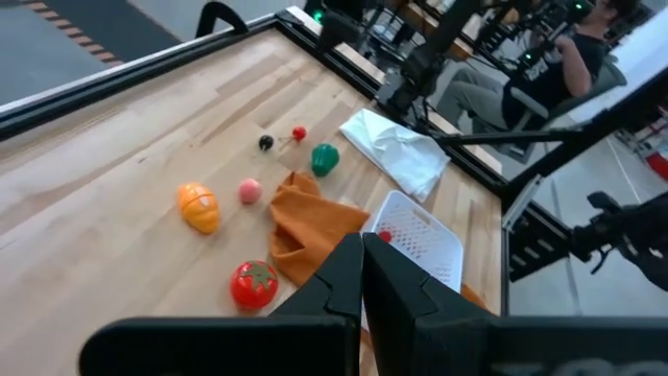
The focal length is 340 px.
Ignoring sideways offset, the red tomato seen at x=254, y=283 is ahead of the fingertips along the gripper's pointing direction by 217 mm.
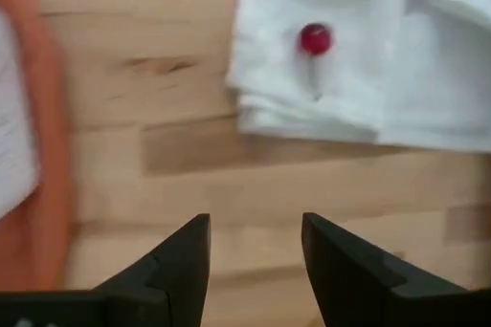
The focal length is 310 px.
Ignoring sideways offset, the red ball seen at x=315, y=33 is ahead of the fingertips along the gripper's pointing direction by 139 mm.
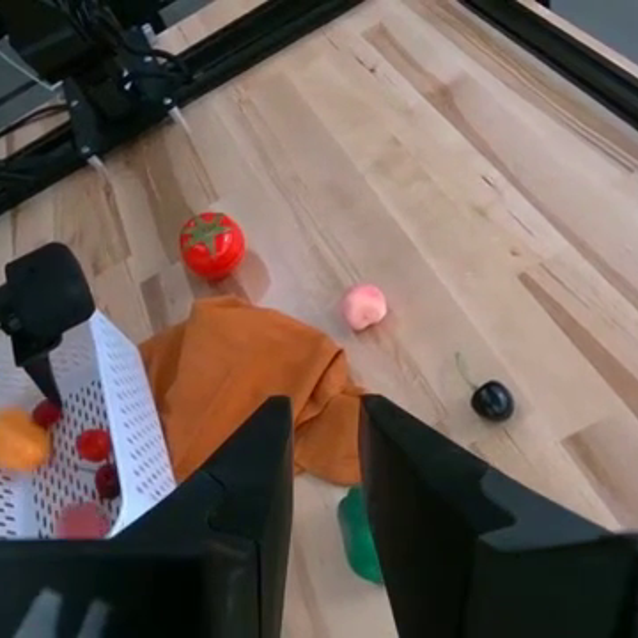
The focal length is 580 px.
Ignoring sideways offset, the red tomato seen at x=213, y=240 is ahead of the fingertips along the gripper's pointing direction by 363 mm.
